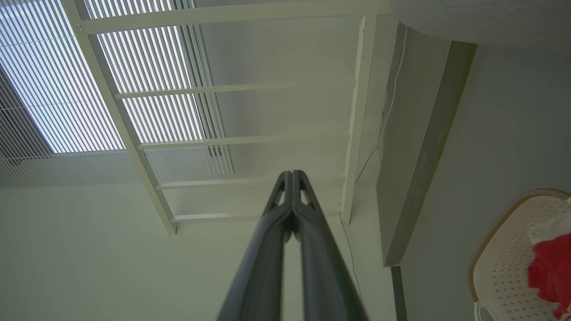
(1) distance camera the spot at (502, 178)
Use mm. A rough figure will do.
Solution: About 477mm from the camera.
(2) Distance of the spot at (85, 253) from the lens? Use mm. A rough figure will do.
Solution: Somewhere near 1044mm.
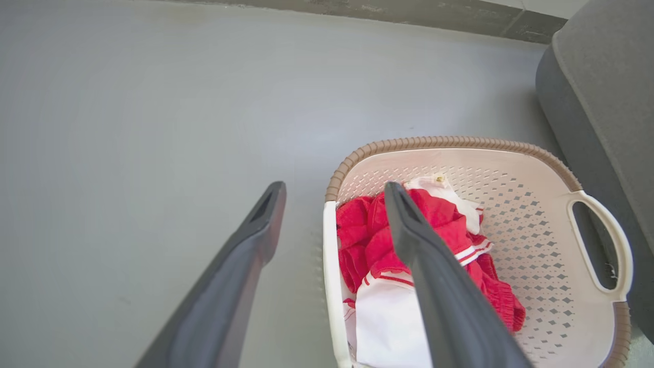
(3) distance camera the spot at (115, 82)
Use mm. A rough figure will do.
Solution: About 338mm from the camera.
(4) Distance of the spot at (313, 223) from the lens? Use mm. A rough figure will do.
Solution: Somewhere near 324mm.
